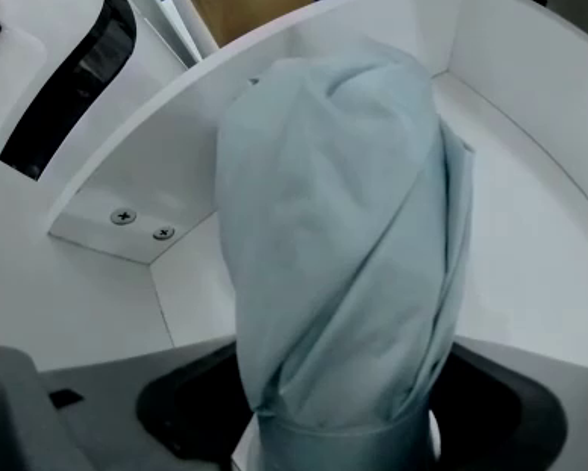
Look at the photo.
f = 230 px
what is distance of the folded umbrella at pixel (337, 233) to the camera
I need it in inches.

Its depth is about 2.7 inches.

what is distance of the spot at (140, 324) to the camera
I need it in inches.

Its depth is about 5.3 inches.

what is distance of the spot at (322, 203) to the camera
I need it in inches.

Its depth is about 2.8 inches.

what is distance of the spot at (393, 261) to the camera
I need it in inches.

Its depth is about 2.6 inches.

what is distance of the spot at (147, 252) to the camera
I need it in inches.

Its depth is about 6.2 inches.

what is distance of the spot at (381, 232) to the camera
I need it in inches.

Its depth is about 2.7 inches.

